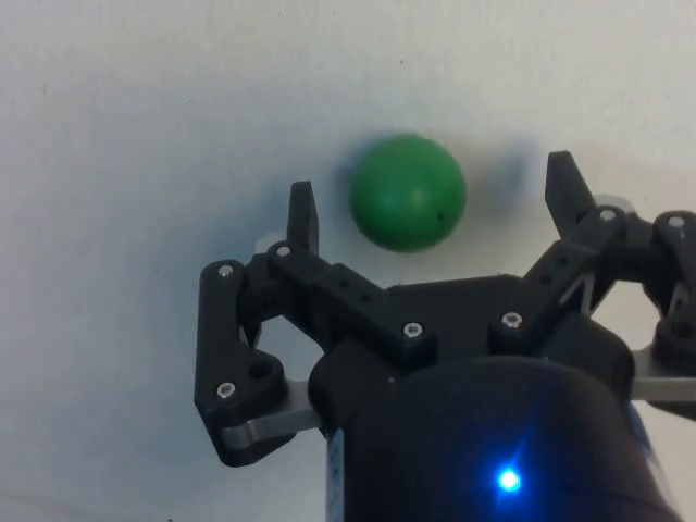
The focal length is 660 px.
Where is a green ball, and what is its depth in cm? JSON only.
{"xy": [409, 187], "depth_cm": 23.3}
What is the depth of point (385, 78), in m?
0.243
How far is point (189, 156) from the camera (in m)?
0.264
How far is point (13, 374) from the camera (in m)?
0.348
